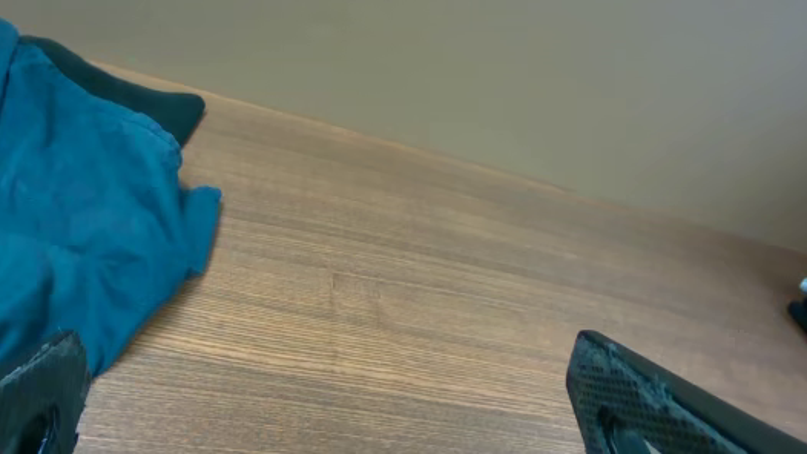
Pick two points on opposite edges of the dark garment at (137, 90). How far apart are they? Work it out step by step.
True span ≈ 18.8 cm
Edges: (45, 38), (197, 124)
Span in the image = sqrt((197 - 45)^2 + (124 - 38)^2) = 175 px
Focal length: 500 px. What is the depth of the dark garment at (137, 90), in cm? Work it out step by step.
Depth = focal length * true span / span in the image = 500 * 18.8 / 175 = 53.7 cm
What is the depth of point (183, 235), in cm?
34.9
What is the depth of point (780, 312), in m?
0.588
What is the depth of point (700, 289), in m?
0.572
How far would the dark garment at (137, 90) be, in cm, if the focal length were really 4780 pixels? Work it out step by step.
Depth = focal length * true span / span in the image = 4780 * 18.8 / 175 = 513.5 cm
